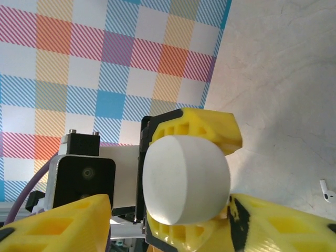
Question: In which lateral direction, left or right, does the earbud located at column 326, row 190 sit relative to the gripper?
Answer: Right

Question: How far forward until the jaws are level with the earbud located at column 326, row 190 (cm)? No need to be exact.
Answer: Around 15 cm

